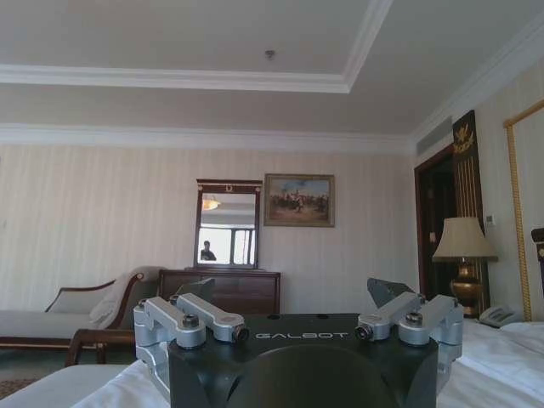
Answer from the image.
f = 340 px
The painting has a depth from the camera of 3.88 meters.
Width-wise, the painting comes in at 0.82 meters.
